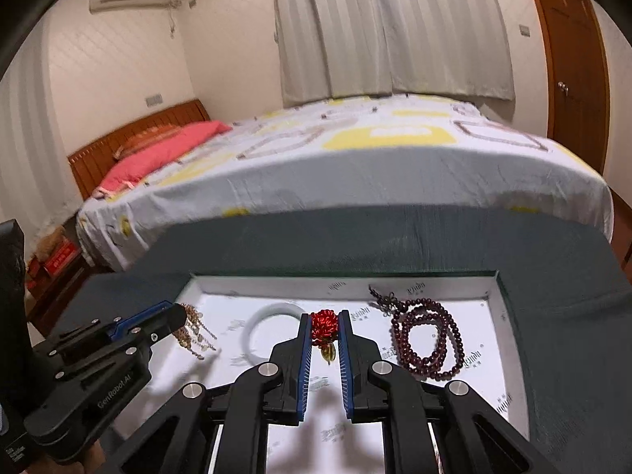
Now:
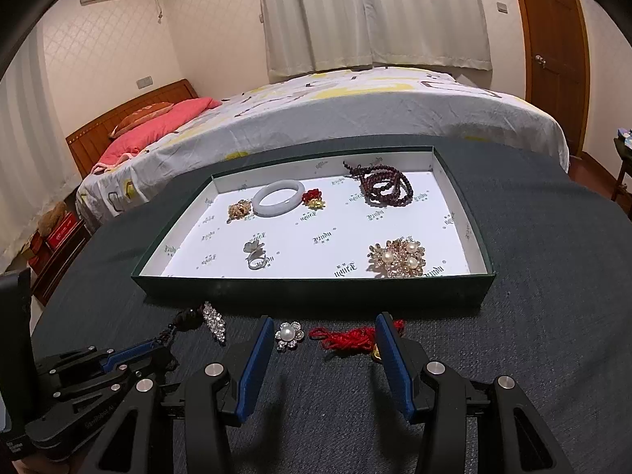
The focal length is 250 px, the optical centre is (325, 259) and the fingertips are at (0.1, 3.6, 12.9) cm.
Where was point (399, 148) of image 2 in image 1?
[450, 272]
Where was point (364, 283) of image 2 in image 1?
out of view
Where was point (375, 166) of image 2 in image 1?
[415, 299]
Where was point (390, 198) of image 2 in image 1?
[433, 368]
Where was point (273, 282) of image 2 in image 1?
out of view
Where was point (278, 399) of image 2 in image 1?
out of view
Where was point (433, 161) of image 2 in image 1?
[493, 288]
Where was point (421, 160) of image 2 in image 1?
[476, 286]
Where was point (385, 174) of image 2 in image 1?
[427, 316]
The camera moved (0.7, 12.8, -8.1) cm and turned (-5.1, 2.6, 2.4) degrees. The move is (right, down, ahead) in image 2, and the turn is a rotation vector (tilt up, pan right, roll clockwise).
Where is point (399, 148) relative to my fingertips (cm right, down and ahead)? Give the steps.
Match in image 1: (450, 272)
Lens distortion: too large to triangulate
Depth ≈ 28.1 cm
Right of the camera ≈ 9.3 cm
Down from the camera ≈ -13.9 cm
Offset = (right, down, depth) - fingertips = (9.3, -13.9, 28.1) - (0.1, 3.6, 12.9) = (9.2, -17.5, 15.2) cm
Between the fingers? no
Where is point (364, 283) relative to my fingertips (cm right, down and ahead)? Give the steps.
Match in image 1: out of view, so can't triangulate
Depth ≈ 14.9 cm
Right of the camera = (x - centre x) · depth / focal length = (364 - 325) · 14.9 / 250 = 2.3 cm
Down from the camera = (y - centre y) · depth / focal length = (283 - 259) · 14.9 / 250 = 1.4 cm
Offset = (right, down, depth) - fingertips = (2.3, 1.4, 14.9) - (0.1, 3.6, 12.9) = (2.2, -2.2, 2.0) cm
Between the fingers? no
